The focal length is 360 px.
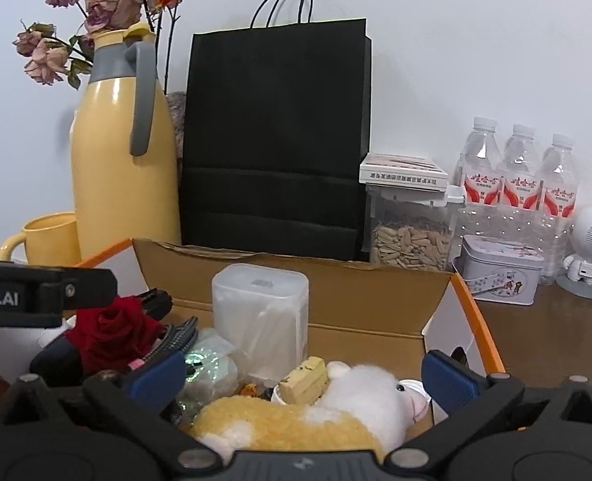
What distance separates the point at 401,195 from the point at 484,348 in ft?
0.768

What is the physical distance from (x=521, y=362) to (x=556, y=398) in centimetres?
26.7

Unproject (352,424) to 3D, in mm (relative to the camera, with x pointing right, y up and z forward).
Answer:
(26, -84, 150)

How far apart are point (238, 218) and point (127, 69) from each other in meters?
0.246

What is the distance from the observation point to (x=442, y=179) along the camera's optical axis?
363mm

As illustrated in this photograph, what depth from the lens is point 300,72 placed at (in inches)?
16.36

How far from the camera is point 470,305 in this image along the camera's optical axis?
0.769 ft

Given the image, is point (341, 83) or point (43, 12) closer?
point (341, 83)

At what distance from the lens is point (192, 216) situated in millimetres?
509

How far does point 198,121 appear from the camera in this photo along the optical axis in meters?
0.474

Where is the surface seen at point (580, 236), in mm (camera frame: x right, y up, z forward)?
(415, 15, 410)

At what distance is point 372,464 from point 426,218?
1.264ft

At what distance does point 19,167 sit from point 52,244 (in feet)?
2.003

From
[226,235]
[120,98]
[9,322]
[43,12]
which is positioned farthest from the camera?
[43,12]

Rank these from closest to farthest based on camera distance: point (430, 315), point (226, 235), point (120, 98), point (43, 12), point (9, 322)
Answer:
point (9, 322) → point (430, 315) → point (120, 98) → point (226, 235) → point (43, 12)

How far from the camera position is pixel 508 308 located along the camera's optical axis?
382mm

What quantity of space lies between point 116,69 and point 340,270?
0.334 metres

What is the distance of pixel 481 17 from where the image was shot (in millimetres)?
416

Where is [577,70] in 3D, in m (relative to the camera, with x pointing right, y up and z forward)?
(0.431, 0.276, 0.388)

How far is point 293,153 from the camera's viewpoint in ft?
1.461

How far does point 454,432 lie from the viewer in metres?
0.060

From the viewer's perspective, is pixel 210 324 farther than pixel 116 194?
No
